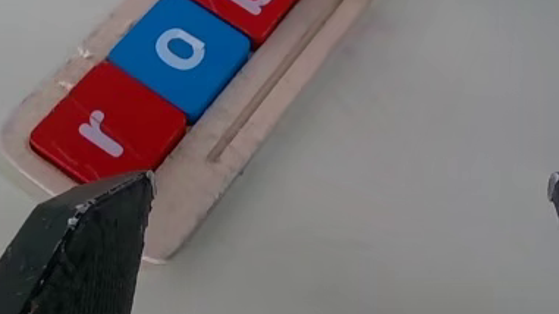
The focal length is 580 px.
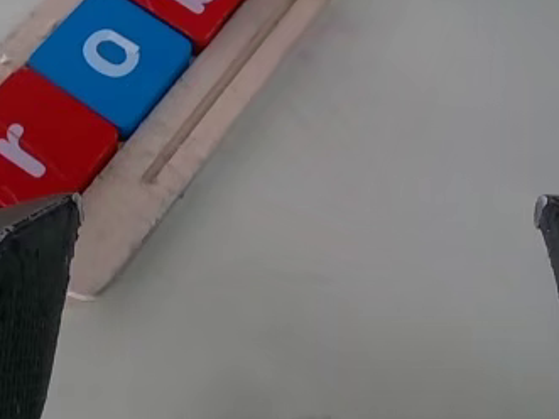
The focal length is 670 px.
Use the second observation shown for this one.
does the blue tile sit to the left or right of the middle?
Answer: Left
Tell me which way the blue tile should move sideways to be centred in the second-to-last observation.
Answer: Right
